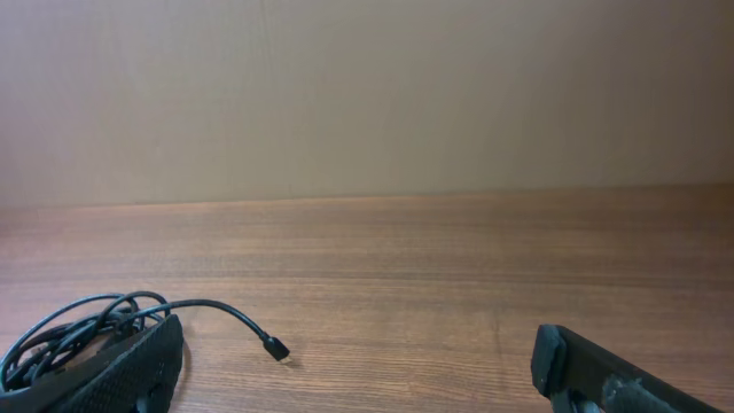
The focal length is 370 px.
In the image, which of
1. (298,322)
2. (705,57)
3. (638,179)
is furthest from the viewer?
(638,179)

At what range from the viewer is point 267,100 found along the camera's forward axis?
1.960 feet

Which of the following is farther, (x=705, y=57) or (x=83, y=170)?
(x=83, y=170)

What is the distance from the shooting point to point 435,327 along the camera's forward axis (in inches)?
13.88

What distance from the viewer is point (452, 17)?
1.694 feet

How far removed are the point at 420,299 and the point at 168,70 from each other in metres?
0.532

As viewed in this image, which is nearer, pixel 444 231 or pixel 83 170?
pixel 444 231

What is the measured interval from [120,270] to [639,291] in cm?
61.9

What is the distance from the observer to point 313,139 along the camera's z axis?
2.026ft

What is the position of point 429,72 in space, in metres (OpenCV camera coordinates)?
(0.098, -0.197, 0.552)

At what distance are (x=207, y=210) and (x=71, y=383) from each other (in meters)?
0.635

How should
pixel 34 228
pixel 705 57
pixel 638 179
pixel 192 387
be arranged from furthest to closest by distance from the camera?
1. pixel 34 228
2. pixel 638 179
3. pixel 705 57
4. pixel 192 387

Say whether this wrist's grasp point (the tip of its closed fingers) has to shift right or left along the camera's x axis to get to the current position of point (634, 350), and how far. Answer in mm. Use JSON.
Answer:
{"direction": "right", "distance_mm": 226}

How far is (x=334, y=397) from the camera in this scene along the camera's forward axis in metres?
0.294

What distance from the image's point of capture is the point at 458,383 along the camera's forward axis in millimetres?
295

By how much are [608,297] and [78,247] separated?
71.7 cm

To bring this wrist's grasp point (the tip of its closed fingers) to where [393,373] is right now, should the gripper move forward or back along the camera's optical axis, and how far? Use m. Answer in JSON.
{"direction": "forward", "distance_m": 0.215}

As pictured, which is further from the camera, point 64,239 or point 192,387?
point 64,239

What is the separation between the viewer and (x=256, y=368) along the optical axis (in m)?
0.326

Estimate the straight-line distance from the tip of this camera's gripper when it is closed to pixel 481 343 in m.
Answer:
0.271

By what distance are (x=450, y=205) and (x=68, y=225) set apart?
0.660 m

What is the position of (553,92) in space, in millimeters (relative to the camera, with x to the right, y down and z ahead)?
(279, -166, 542)

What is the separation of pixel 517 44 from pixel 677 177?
0.331 m

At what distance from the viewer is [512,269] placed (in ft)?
1.388

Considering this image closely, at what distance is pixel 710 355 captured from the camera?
0.296 metres

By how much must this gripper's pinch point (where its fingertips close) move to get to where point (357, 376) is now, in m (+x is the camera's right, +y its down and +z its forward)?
(-0.005, 0.108, 0.214)

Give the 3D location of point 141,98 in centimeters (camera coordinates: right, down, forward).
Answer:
(-37.3, -18.1, 62.1)
